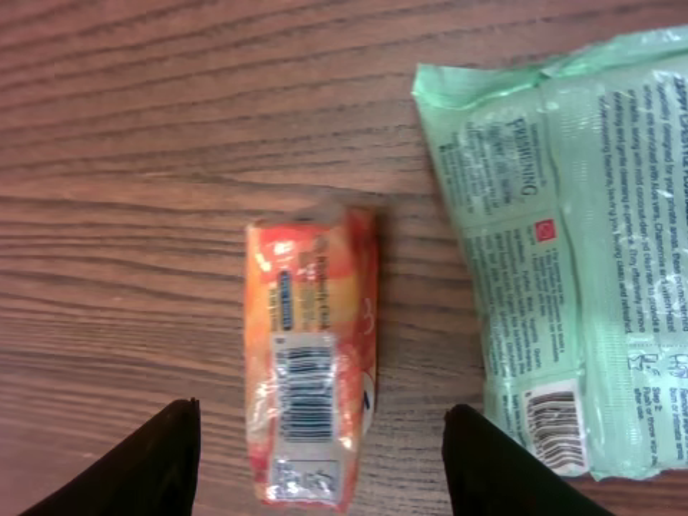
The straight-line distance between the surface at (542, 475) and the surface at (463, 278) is 89 millimetres.
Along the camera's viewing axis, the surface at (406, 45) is 144 millimetres out.
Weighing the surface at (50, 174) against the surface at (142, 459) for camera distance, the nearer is the surface at (142, 459).
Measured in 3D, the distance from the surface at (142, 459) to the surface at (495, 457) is 52 millimetres.
